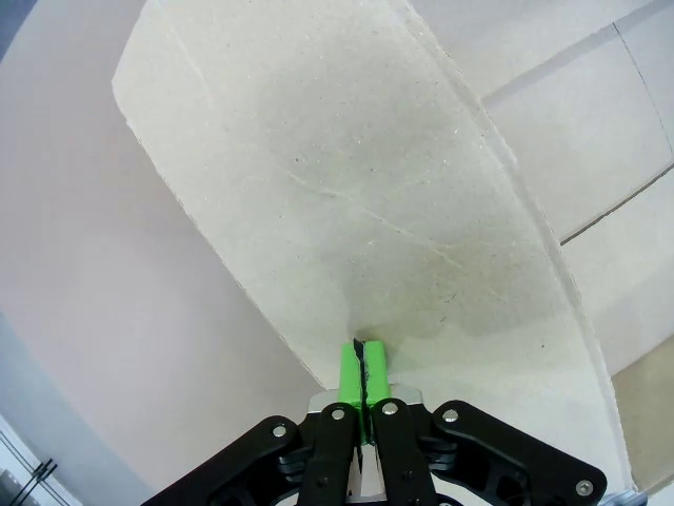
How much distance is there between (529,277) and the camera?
0.110 meters

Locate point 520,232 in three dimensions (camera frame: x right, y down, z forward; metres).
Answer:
(0.056, -0.008, 0.105)

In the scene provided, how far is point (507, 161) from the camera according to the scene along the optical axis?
100 mm

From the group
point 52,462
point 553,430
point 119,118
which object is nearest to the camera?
point 553,430

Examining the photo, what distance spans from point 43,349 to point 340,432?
1.308ft

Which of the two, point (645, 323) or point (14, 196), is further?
point (14, 196)

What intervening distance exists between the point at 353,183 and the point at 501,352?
0.080 m

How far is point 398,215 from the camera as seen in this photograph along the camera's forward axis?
11.7 centimetres

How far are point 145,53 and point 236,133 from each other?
0.056m

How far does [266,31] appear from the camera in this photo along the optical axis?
10.3cm

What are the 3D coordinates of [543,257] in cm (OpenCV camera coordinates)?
(6.4, 0.0, 10.5)

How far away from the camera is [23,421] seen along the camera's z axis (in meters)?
2.081

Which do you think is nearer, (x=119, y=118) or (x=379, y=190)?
(x=379, y=190)

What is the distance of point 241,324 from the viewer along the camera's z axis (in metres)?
0.257

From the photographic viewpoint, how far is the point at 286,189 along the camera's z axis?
12.8 cm

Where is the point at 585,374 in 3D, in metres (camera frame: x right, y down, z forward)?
(0.094, 0.044, 0.117)

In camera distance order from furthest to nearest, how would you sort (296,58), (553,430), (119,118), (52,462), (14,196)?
1. (52,462)
2. (14,196)
3. (119,118)
4. (553,430)
5. (296,58)

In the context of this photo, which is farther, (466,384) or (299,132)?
(466,384)

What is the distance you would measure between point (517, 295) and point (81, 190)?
0.956 ft

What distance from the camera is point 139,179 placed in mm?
233

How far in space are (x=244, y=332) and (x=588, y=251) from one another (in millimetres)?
233

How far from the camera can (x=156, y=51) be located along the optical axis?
0.121 meters

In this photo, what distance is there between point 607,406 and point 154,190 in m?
0.280
